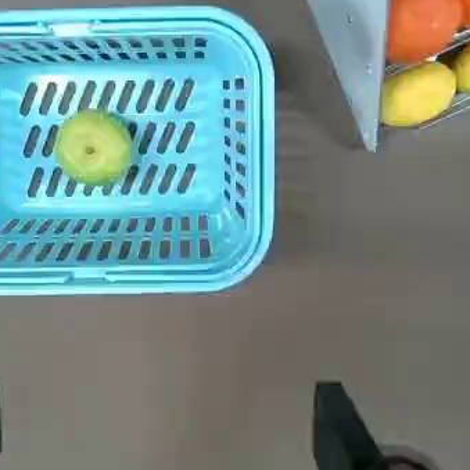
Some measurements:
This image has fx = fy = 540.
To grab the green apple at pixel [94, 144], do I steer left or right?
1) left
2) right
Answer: 1) left
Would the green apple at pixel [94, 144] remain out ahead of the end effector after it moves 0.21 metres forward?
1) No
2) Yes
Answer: 2) Yes
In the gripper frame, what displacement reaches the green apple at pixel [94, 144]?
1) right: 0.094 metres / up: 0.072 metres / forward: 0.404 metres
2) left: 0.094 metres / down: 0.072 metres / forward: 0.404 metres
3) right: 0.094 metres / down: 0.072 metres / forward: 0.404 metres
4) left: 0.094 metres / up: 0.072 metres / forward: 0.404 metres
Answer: 4) left: 0.094 metres / up: 0.072 metres / forward: 0.404 metres
